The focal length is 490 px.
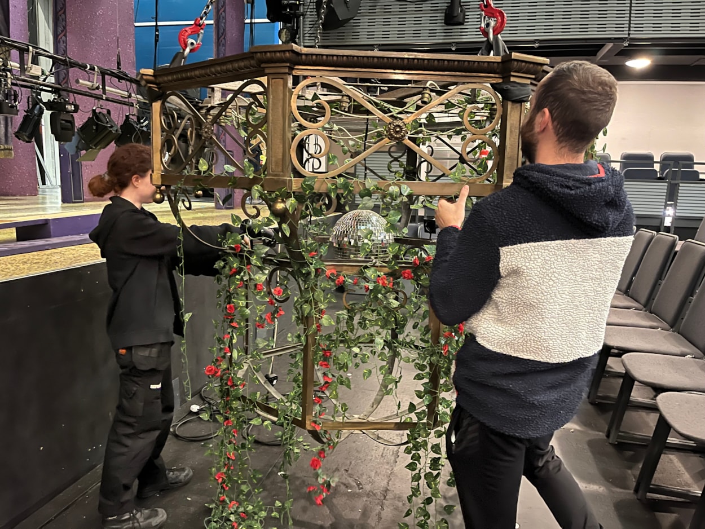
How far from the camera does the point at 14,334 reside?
1769 millimetres

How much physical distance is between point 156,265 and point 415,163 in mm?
1080

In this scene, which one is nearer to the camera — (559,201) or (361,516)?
(559,201)

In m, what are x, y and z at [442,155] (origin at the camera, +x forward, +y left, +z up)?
(3.81, -0.69, 0.84)

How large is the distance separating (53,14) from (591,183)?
26.6 feet

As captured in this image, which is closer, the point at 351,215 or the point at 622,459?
the point at 351,215

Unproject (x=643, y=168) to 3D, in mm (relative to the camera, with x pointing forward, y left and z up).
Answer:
(6773, -3989, 1309)

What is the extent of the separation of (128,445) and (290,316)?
2785mm

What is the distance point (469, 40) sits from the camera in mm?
5551

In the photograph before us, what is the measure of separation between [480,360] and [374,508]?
1190 millimetres

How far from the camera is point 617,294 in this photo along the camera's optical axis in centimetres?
393

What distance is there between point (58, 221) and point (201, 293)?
1.23 meters

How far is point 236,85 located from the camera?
2.65 meters

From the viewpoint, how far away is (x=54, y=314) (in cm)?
195

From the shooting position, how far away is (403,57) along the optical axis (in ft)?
3.85

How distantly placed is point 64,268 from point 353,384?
1992mm

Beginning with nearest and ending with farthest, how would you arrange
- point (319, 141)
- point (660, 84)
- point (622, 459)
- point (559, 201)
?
point (559, 201)
point (622, 459)
point (319, 141)
point (660, 84)

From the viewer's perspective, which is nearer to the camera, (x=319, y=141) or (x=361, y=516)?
(x=361, y=516)

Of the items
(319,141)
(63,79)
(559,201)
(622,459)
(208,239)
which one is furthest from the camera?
(63,79)

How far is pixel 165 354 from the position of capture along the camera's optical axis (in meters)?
1.86

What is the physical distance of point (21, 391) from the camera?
1.81 m

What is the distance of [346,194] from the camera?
1.27 metres

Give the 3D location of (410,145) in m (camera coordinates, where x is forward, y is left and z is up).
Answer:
(1.20, -0.14, 0.29)
